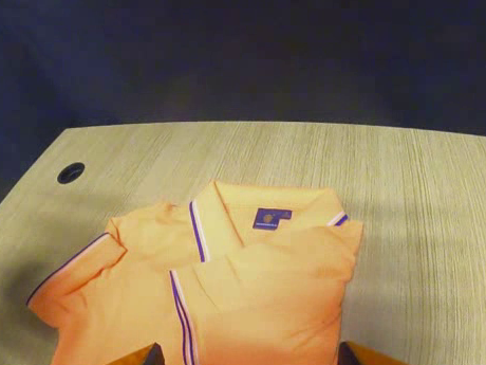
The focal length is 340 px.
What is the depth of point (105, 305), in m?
0.324
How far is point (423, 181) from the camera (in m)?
0.358
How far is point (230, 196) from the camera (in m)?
0.398
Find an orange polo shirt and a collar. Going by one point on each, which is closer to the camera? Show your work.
Orange polo shirt: pixel (209, 278), depth ≈ 31.8 cm
Collar: pixel (237, 212), depth ≈ 38.4 cm
Depths: 31.8 < 38.4
Closer to the camera: orange polo shirt
